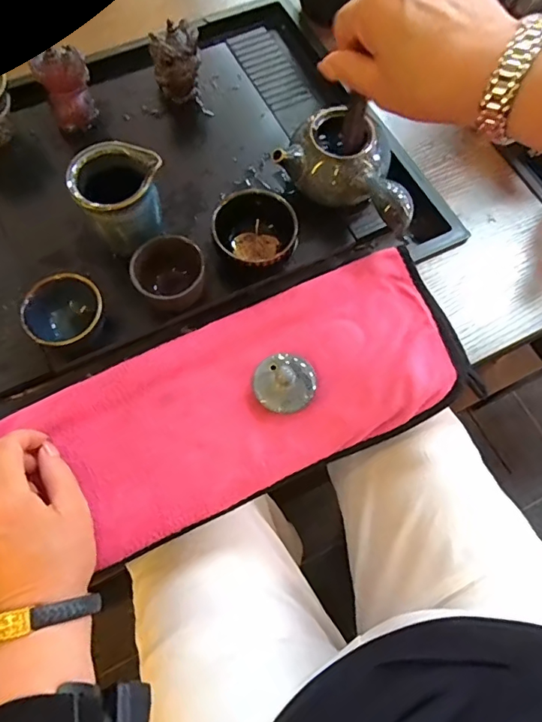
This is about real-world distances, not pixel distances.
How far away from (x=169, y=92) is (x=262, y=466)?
0.409 meters

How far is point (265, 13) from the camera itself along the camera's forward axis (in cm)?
58.4

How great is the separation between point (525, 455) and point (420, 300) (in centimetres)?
65.7

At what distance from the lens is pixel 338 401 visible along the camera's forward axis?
39.7 centimetres

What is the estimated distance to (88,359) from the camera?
0.440 metres

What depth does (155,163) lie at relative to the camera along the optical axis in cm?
40.5

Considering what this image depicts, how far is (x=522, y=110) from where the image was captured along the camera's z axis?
0.841 ft

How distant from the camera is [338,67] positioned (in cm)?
32.6

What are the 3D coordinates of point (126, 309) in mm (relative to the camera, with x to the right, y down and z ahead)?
(-131, -47, 450)

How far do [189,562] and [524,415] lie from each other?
0.782 meters

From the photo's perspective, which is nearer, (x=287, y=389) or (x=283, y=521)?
(x=287, y=389)

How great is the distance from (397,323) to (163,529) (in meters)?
0.251

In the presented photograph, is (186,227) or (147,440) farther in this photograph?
(186,227)

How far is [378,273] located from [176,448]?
0.745 feet

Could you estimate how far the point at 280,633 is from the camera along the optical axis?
41.6 cm

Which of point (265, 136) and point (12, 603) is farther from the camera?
point (265, 136)

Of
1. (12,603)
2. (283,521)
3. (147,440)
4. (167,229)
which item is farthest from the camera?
(283,521)

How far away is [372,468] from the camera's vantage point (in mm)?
492

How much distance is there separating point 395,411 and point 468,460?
0.153 meters

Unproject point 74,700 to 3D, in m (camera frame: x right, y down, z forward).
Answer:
(-0.111, 0.192, 0.281)

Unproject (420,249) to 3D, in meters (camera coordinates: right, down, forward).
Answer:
(0.146, -0.109, 0.485)

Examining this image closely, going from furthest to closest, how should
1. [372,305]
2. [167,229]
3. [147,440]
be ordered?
[167,229] > [372,305] > [147,440]

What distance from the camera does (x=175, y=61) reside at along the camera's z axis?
48.2cm
